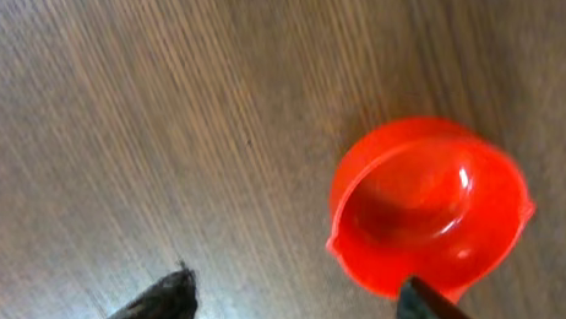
**How far off is the red scoop seen at (x=431, y=206) from whoever took this picture (mm)?**
146

**Say the depth of pixel (x=228, y=57). Answer in mm.**
135

**Distance of pixel (x=561, y=285) from the lens (mm)?**
159

